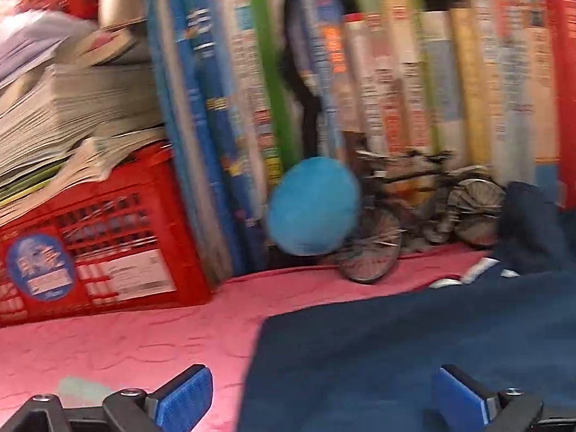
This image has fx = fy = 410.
Question: In a horizontally flipped copy of this photo, which side of the blue plush ball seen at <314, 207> would the model bicycle be on: right or left?
Answer: left

Question: Suppose two grippers wait at opposite side edges of the image. Which one, right or left, has the longer reach to the model bicycle?
Answer: left

Question: Would nudging the camera rightward bring the red crate seen at <111, 244> closer to the middle of the view?
Answer: no

